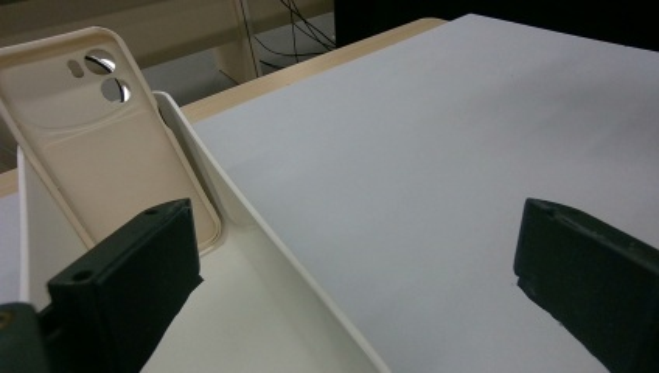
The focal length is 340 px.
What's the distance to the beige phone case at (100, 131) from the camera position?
It's 23.0 centimetres away.
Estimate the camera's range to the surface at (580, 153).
Its depth is about 31.5 centimetres.
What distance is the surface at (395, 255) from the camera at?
24.5 centimetres or so.
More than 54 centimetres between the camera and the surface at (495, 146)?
nope
